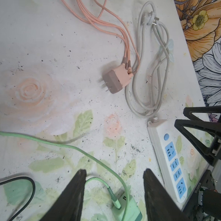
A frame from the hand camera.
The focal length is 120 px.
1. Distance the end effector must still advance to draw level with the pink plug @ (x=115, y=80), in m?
0.177 m
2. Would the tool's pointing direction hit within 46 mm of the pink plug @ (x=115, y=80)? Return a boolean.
True
